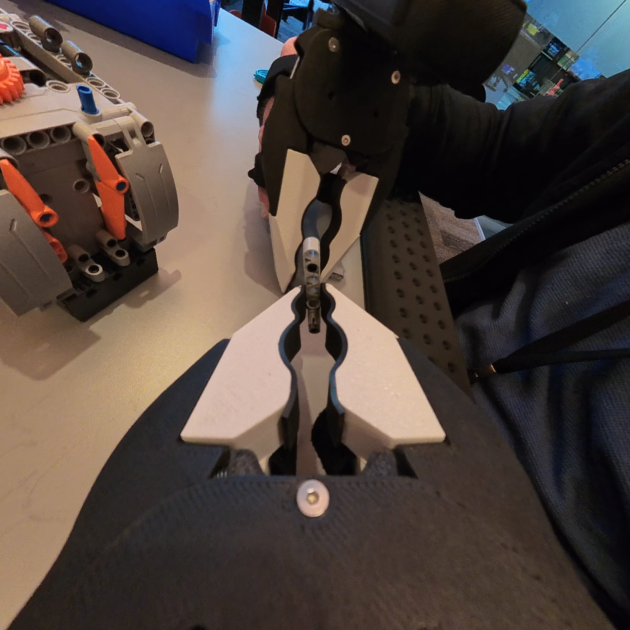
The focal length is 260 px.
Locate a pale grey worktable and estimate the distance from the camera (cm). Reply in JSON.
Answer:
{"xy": [211, 191], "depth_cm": 24.7}

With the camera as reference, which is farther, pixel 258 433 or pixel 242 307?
pixel 242 307

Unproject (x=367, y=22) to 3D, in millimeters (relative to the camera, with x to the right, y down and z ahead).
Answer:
(21, -118, 106)

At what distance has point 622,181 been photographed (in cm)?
20.2

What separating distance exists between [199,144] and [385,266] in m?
0.225

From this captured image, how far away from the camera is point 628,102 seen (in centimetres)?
22.8

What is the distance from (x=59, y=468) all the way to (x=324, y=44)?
0.249 meters

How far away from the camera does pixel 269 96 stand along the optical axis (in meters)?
0.173

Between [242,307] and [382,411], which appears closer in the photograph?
[382,411]

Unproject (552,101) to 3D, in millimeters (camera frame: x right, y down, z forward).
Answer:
(250, -225, 279)

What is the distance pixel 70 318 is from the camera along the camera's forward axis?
15.7 cm

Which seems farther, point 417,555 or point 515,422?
point 515,422

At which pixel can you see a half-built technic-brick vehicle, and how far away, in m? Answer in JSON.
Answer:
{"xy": [78, 177], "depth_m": 0.119}

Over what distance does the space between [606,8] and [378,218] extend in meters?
4.190

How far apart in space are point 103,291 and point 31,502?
0.104 m

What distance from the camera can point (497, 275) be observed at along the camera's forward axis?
0.284 meters

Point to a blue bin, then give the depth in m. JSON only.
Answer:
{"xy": [143, 20], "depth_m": 0.292}

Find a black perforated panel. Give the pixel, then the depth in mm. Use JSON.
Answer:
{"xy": [412, 272], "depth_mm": 275}

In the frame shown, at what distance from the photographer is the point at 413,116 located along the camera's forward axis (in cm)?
27.2

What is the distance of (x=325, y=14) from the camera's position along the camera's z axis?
13.3 cm

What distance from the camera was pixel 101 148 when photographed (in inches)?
4.41
